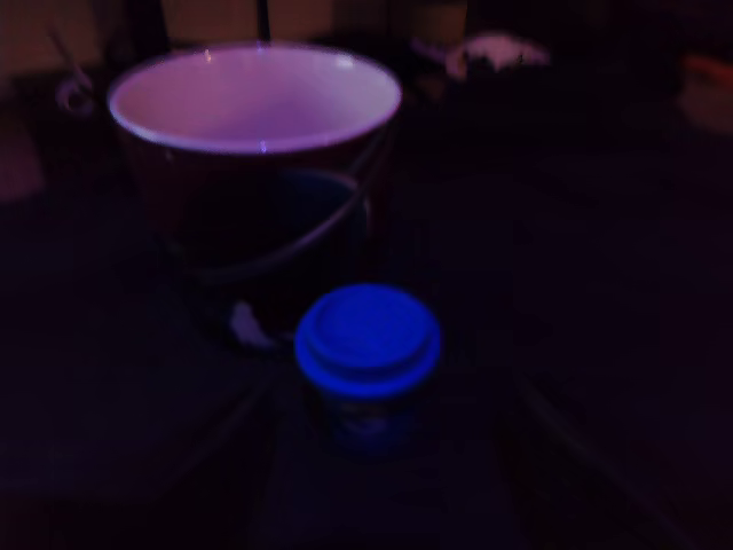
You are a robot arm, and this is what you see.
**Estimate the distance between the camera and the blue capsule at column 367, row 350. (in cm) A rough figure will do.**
12 cm

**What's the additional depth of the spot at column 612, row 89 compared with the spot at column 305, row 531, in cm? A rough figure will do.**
22 cm

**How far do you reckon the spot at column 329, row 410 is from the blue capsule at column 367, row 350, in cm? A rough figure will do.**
2 cm

